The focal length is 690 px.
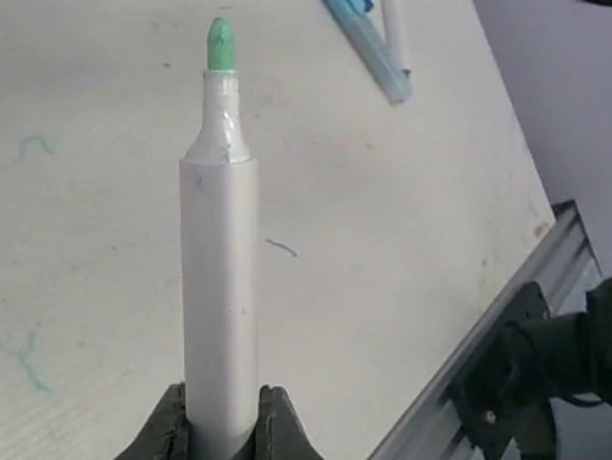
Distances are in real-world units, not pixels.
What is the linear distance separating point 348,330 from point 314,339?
0.109 ft

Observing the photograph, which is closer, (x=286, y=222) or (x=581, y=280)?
(x=286, y=222)

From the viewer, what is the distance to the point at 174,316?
12.36 inches

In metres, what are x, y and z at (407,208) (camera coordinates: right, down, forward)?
(0.074, -0.015, 0.509)

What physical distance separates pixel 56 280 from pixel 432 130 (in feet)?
1.238

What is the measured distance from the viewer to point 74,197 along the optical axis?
290 mm

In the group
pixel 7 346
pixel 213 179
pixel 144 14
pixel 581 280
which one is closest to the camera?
pixel 213 179

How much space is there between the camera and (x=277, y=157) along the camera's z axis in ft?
1.331

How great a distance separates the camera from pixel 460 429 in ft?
1.571

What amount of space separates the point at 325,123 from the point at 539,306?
11.51 inches

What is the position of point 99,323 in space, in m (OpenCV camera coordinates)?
(-0.087, 0.039, 0.282)

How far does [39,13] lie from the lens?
30.2 centimetres

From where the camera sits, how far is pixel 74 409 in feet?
0.861

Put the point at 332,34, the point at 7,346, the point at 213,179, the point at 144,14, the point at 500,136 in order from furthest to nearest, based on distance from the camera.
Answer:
the point at 500,136, the point at 332,34, the point at 144,14, the point at 7,346, the point at 213,179

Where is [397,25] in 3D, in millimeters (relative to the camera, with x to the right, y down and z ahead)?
(71, -160, 554)

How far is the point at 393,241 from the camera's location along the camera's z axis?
18.95 inches

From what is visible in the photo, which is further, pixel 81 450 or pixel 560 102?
pixel 560 102

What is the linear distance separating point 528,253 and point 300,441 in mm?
604

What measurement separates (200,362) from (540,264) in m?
0.624

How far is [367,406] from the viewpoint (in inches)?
16.12

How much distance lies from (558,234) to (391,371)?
1.226 feet

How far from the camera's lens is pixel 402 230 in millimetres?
494

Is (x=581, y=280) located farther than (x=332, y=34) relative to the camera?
Yes
